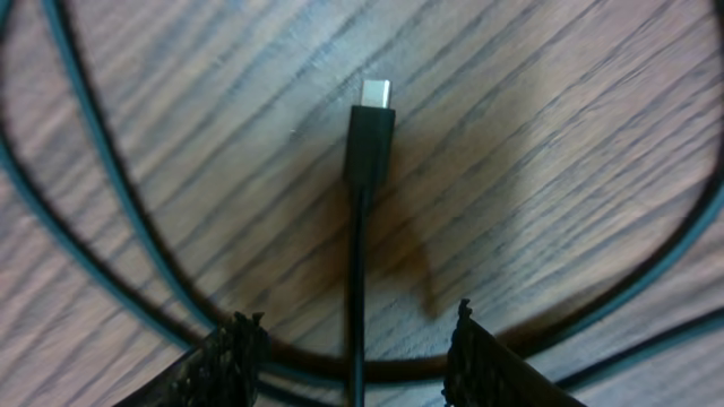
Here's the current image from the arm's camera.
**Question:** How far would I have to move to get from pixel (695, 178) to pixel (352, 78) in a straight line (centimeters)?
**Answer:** About 10.1 centimeters.

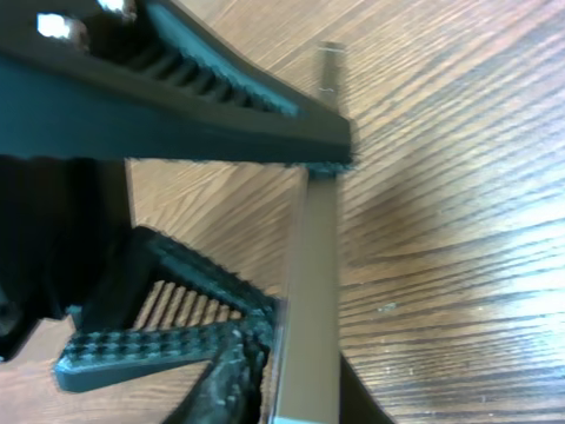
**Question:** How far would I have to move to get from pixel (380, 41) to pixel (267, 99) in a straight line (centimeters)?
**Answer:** About 23.9 centimeters.

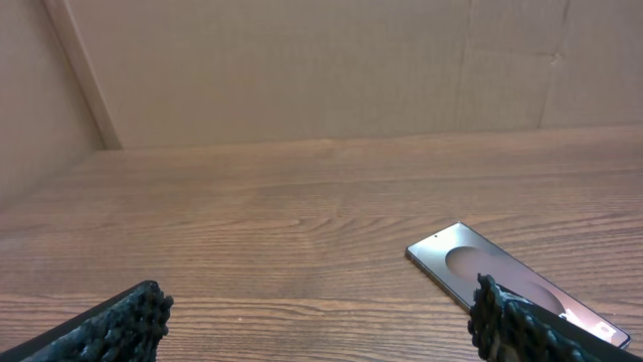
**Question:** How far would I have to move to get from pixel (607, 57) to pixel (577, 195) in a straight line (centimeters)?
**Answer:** About 28.2 centimeters.

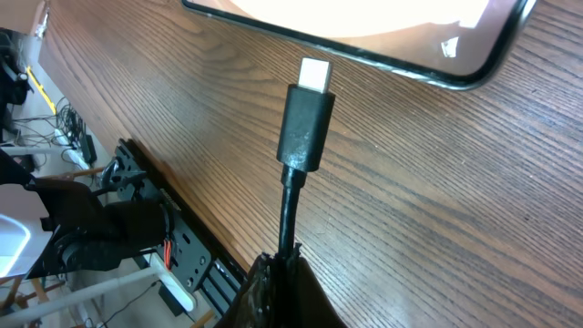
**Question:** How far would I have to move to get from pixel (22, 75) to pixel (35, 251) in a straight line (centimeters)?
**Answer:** About 403.5 centimeters.

